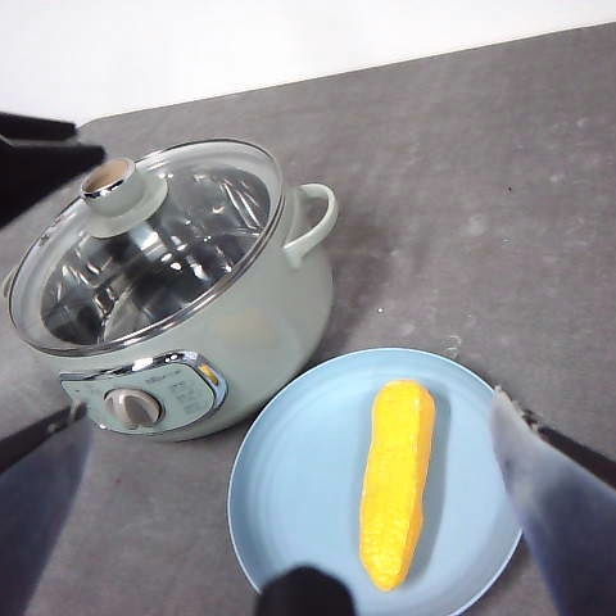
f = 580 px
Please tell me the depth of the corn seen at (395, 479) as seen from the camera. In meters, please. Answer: 0.352 meters
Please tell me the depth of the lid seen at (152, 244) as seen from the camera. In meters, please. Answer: 0.527 meters
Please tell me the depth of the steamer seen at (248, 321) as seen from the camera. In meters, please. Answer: 0.400 meters
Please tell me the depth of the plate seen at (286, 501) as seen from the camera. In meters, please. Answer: 0.405 meters
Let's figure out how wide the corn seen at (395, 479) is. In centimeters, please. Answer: 3.7 centimeters
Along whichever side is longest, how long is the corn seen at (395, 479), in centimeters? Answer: 13.1 centimeters
